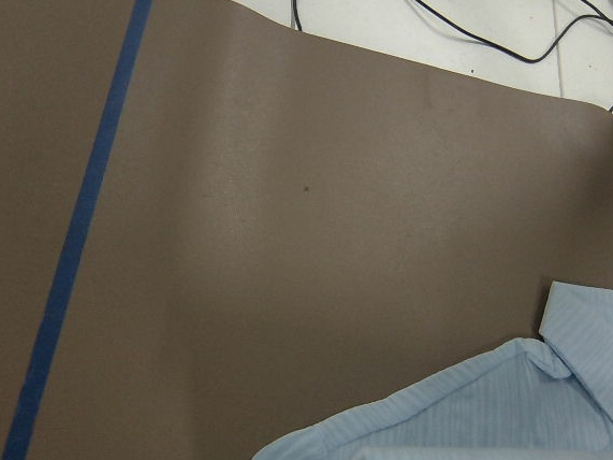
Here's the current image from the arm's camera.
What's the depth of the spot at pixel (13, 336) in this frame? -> The spot at pixel (13, 336) sits about 9.6 in away.
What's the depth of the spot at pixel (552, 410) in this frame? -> The spot at pixel (552, 410) sits about 11.8 in away.
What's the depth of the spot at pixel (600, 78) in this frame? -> The spot at pixel (600, 78) sits about 22.0 in away.
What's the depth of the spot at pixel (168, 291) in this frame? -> The spot at pixel (168, 291) sits about 10.6 in away.
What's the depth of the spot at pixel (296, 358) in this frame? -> The spot at pixel (296, 358) sits about 10.8 in away.
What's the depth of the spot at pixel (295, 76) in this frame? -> The spot at pixel (295, 76) sits about 13.1 in away.
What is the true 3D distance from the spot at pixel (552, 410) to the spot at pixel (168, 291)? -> Close to 9.3 in.
